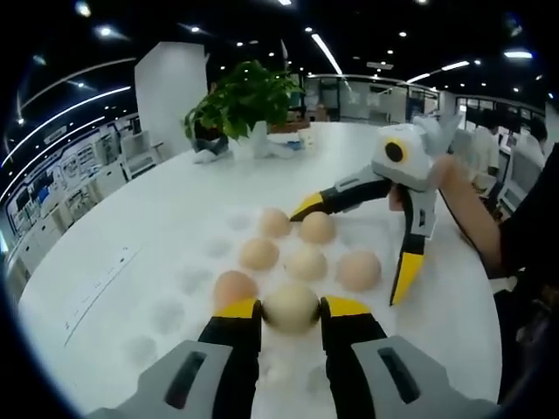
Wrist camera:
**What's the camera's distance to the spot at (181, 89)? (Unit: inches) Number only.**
91.4

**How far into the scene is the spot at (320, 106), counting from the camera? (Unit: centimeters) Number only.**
470.3

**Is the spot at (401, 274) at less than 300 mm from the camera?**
yes

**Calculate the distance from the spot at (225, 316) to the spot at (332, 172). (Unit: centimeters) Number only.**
44.3

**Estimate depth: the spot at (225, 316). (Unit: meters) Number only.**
0.081

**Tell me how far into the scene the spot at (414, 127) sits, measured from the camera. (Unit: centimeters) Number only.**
14.6

